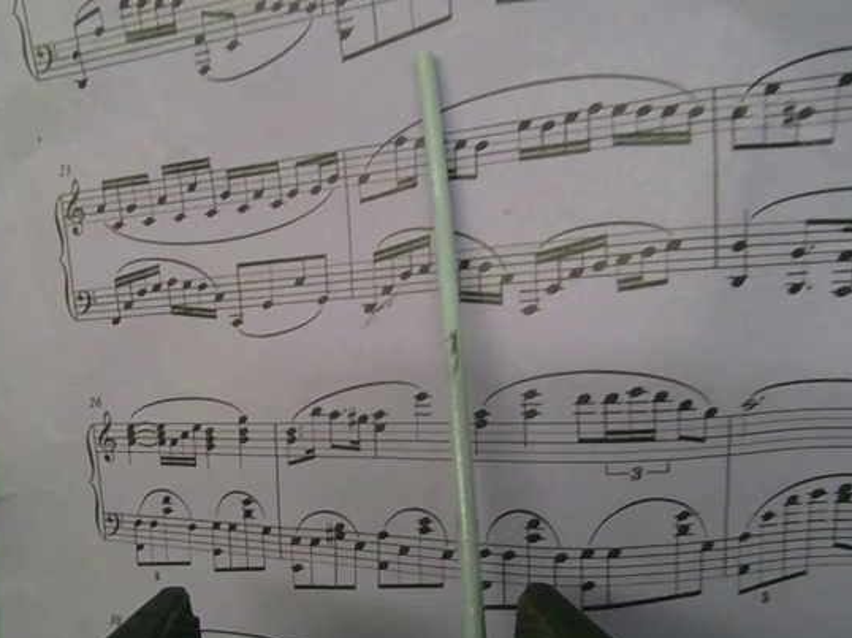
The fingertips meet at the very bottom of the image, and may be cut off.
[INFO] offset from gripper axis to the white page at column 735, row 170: 1.9 inches to the right / 2.3 inches up
